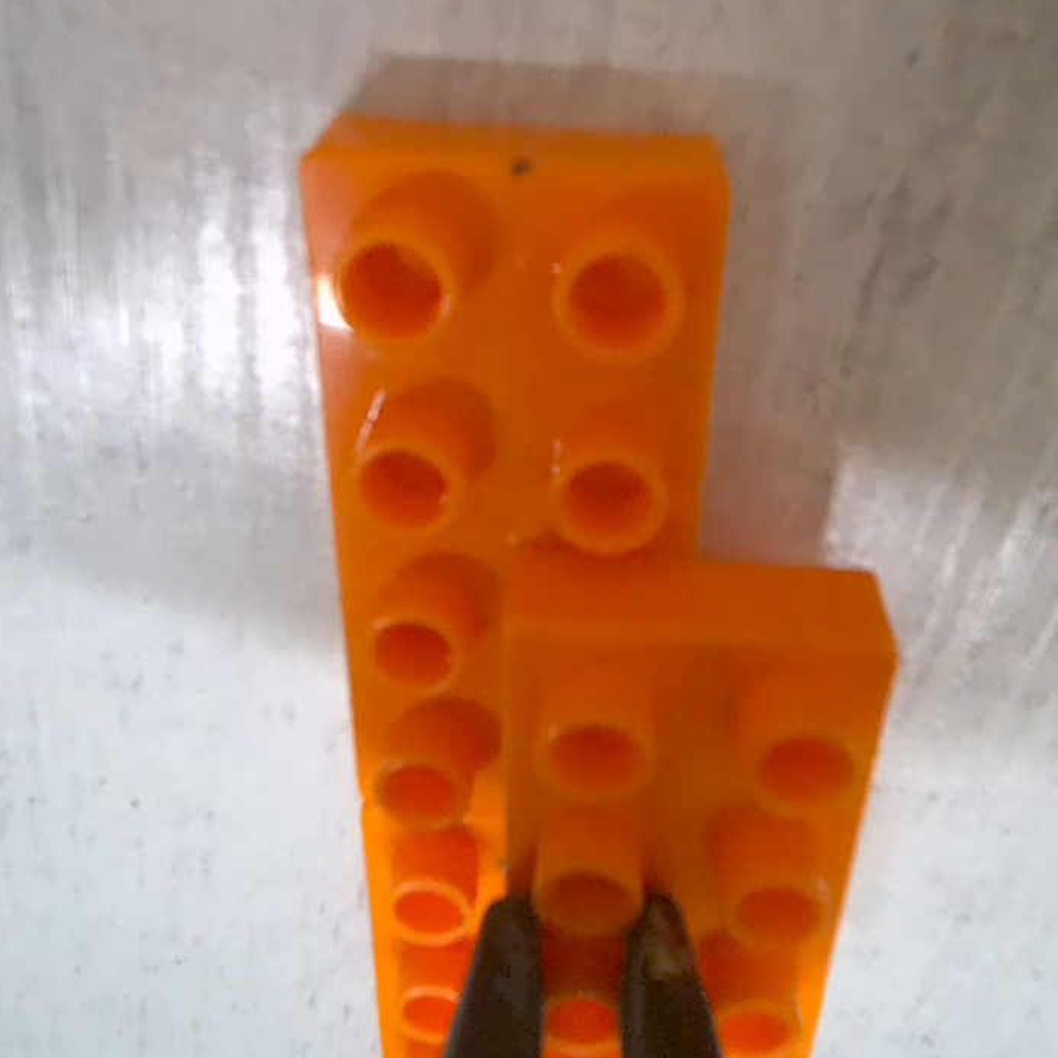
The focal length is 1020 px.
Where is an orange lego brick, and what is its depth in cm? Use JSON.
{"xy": [697, 682], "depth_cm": 8.3}
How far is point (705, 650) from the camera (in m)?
0.08
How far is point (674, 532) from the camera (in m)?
0.09
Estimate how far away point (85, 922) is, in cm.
12.9
